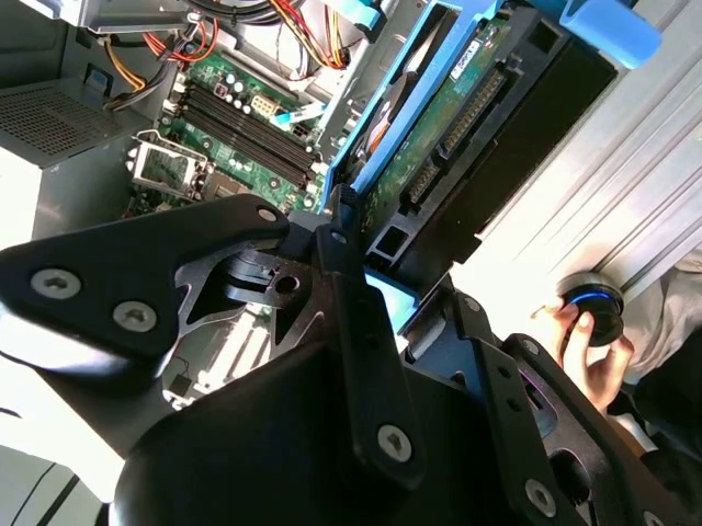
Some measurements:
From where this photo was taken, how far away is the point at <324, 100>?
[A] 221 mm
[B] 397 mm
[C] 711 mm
B
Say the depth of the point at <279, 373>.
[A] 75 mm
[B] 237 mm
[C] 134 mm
A
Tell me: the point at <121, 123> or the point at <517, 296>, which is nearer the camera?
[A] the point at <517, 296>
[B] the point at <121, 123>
B
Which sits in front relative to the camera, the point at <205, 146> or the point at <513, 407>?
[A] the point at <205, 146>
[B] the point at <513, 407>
B
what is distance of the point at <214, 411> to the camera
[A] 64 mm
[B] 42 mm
A
